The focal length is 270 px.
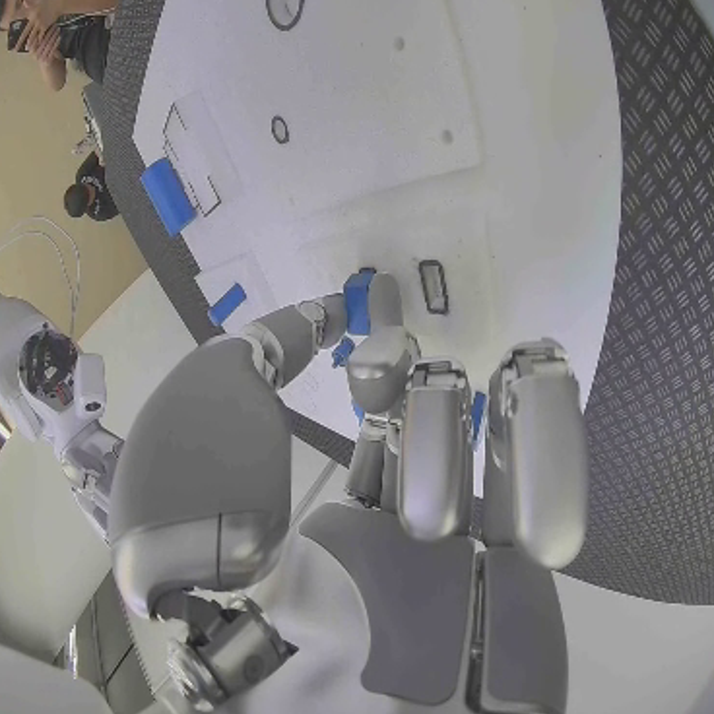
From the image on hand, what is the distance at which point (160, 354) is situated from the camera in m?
1.165

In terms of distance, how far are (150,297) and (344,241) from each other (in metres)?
1.483

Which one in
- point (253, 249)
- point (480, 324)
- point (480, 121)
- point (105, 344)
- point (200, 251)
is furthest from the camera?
point (105, 344)

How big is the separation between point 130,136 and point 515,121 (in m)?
0.412

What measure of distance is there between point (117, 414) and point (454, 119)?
1.575 meters

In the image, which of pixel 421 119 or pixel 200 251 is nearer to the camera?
pixel 421 119

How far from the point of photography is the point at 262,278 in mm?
209

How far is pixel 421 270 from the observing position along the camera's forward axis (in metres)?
0.116

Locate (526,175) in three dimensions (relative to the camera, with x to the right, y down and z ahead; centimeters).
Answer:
(6.0, -5.0, 7.3)

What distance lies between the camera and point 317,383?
0.287 meters

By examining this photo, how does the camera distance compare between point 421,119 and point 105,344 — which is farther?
point 105,344

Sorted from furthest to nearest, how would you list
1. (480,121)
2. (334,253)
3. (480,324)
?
1. (334,253)
2. (480,324)
3. (480,121)

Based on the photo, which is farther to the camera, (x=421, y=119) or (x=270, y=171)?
(x=270, y=171)

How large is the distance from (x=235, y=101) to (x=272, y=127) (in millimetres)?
34

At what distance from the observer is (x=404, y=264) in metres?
0.121

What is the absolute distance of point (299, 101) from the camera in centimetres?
9.6

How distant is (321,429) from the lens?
40.5 cm

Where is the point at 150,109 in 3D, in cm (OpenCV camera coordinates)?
(-19.3, -19.2, 15.8)

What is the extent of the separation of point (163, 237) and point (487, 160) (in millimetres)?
435

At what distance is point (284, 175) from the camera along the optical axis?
129mm

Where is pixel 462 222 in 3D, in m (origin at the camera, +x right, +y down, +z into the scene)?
(0.043, -0.043, 0.096)

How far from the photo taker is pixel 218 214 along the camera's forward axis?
0.195m

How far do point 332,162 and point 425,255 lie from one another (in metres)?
0.054
